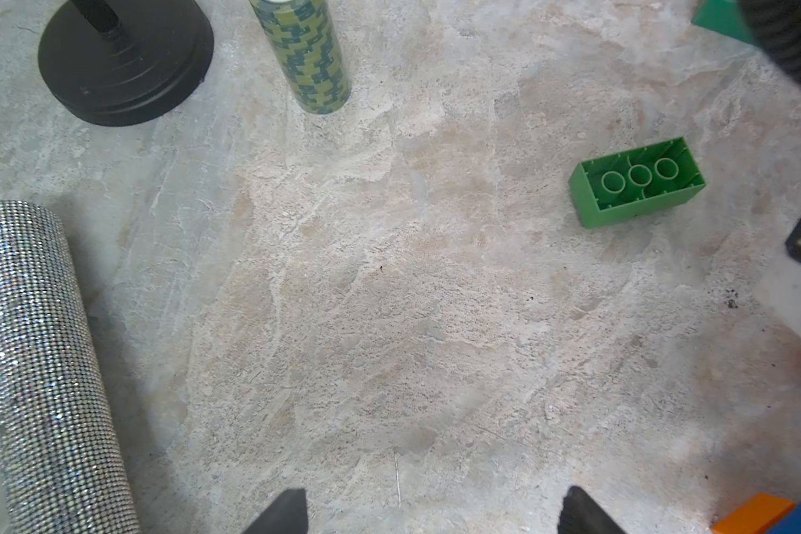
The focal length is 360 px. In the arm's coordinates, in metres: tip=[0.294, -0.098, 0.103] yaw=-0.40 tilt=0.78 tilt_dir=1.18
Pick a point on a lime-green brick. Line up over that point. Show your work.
Lime-green brick: pixel (628, 183)
Going straight down, the gripper lands at: (435, 460)
Gap right in the image ~ 0.108 m
Gap up in the image ~ 0.136 m
Image right, in the arm's axes = (cos(yaw), sin(yaw)) = (cos(-0.40), sin(-0.40)) = (0.921, -0.389)
Image up, in the arm's axes = (-sin(yaw), cos(yaw)) = (0.389, 0.921)
Move = gap right * image right + gap up * image up = 0.108 * (0.921, -0.389) + 0.136 * (0.389, 0.921) = (0.152, 0.083) m
Goal = tip + move = (0.294, -0.098) + (0.152, 0.083) = (0.446, -0.015) m
Length of the move = sqrt(0.152**2 + 0.083**2) = 0.173 m
Already lined up (within 0.02 m)? 0.173 >= 0.02, so no
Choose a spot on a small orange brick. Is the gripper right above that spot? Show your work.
Small orange brick: pixel (743, 527)
Going straight down, the gripper lands at: (435, 460)
Gap right in the image ~ 0.137 m
Gap up in the image ~ -0.024 m
Image right, in the arm's axes = (cos(yaw), sin(yaw)) = (cos(-0.40), sin(-0.40)) = (0.921, -0.389)
Image up, in the arm's axes = (-sin(yaw), cos(yaw)) = (0.389, 0.921)
Move = gap right * image right + gap up * image up = 0.137 * (0.921, -0.389) + (-0.024) * (0.389, 0.921) = (0.117, -0.075) m
Goal = tip + move = (0.294, -0.098) + (0.117, -0.075) = (0.411, -0.173) m
Length of the move = sqrt(0.117**2 + (-0.075)**2) = 0.139 m
Lined up (within 0.02 m)? 0.139 >= 0.02, so no
